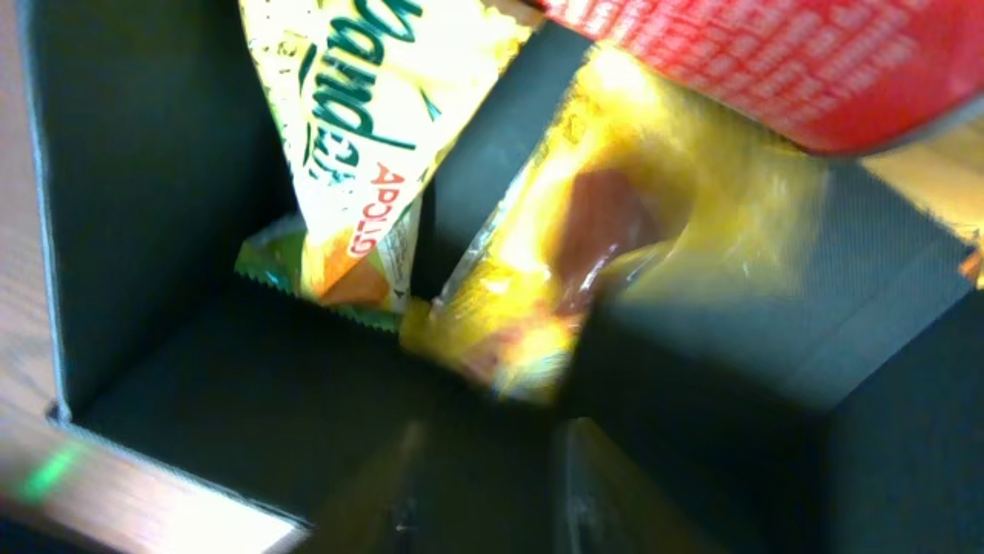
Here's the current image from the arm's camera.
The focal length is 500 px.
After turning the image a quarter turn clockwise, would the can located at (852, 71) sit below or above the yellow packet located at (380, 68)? below
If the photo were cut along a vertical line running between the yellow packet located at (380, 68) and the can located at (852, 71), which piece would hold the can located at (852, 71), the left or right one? right
